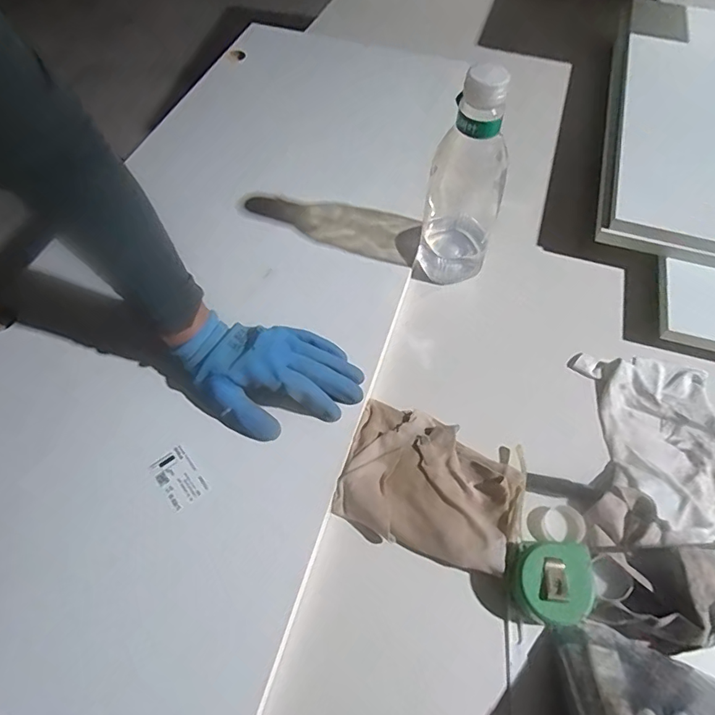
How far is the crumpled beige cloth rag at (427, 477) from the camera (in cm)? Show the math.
Edges: (344, 465), (518, 526)
Real span ≈ 17.7 cm
Apparent span = √((518 - 344)² + (526 - 465)²) = 184 px
Focal length ≈ 490 px
Depth = focal length × real span / apparent span = 490 × 17.7 / 184 = 47.1 cm
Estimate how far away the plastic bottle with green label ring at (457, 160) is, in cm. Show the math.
Edges: (486, 63), (450, 284)
Real span ≈ 24.8 cm
Apparent span = √((486 - 450)² + (284 - 63)²) = 224 px
Depth = focal length × real span / apparent span = 490 × 24.8 / 224 = 54.2 cm
